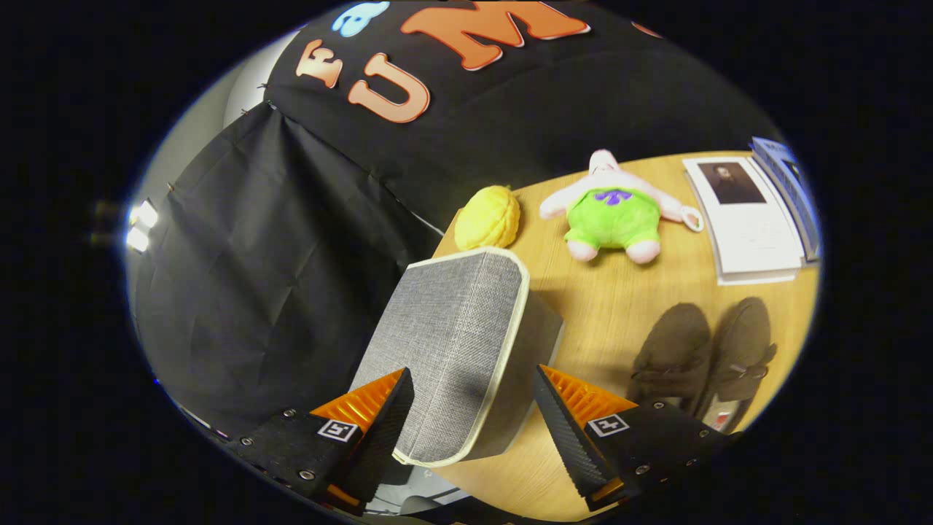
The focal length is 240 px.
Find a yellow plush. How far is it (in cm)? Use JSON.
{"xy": [487, 216], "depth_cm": 47.3}
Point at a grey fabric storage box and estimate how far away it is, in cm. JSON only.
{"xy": [451, 343], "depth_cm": 21.1}
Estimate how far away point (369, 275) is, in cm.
94.0
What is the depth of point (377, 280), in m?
0.957
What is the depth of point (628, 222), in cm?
26.0
